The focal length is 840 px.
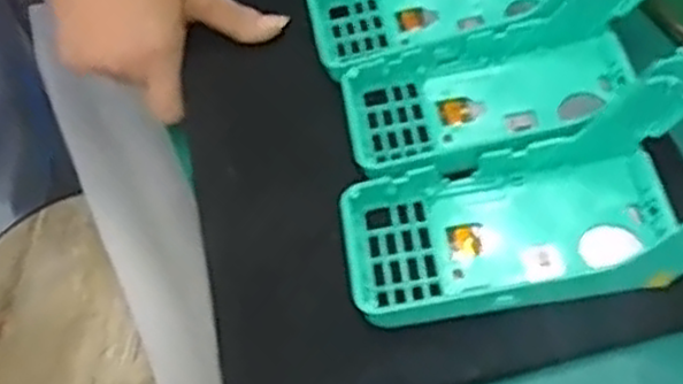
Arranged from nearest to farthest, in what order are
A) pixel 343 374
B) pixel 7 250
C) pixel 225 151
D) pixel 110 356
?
pixel 343 374 → pixel 225 151 → pixel 110 356 → pixel 7 250

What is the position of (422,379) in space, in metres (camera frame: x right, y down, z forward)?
(0.037, 0.086, 0.386)

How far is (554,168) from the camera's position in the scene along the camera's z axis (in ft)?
1.386

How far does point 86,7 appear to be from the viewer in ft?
1.562

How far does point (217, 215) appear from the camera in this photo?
17.22 inches

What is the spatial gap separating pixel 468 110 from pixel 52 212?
503mm

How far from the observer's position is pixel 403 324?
39.0 cm

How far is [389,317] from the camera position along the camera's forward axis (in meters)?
0.388

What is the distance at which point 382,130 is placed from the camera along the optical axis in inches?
18.15

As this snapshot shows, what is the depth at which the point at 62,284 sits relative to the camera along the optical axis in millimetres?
775

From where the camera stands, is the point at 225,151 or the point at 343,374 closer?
the point at 343,374

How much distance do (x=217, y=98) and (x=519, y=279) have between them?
0.197m

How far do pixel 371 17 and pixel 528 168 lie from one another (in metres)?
0.153

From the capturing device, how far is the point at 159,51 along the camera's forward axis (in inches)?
18.82

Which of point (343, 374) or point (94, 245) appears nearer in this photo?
point (343, 374)

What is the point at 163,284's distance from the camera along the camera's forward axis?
2.333 feet

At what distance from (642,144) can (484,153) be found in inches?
3.15

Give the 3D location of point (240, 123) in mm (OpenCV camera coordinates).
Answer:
(-56, -38, 467)

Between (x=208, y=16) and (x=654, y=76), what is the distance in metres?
0.251

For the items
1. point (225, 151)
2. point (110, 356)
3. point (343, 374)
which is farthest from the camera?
point (110, 356)

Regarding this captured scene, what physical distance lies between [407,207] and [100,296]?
422mm

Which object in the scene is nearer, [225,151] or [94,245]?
[225,151]

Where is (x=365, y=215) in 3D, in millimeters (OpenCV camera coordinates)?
(12, 12, 426)
